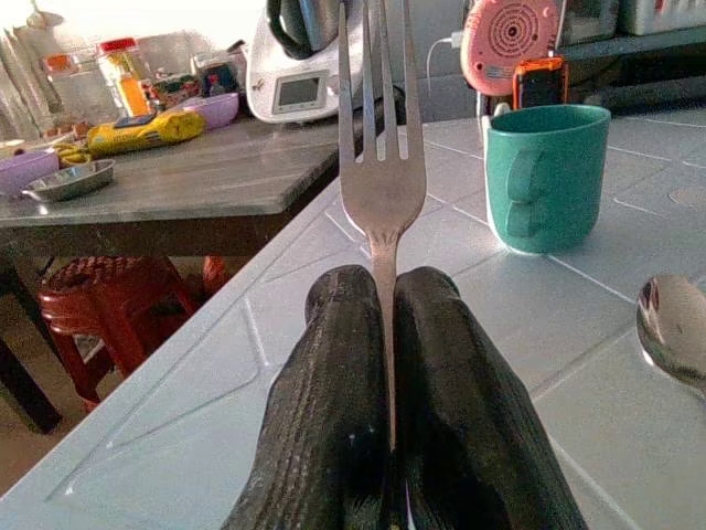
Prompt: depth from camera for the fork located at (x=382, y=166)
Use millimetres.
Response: Maybe 123 millimetres.

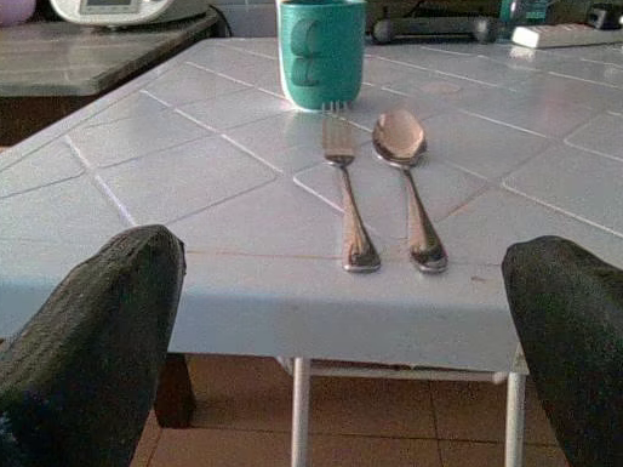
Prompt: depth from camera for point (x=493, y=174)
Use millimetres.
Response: Maybe 327 millimetres.

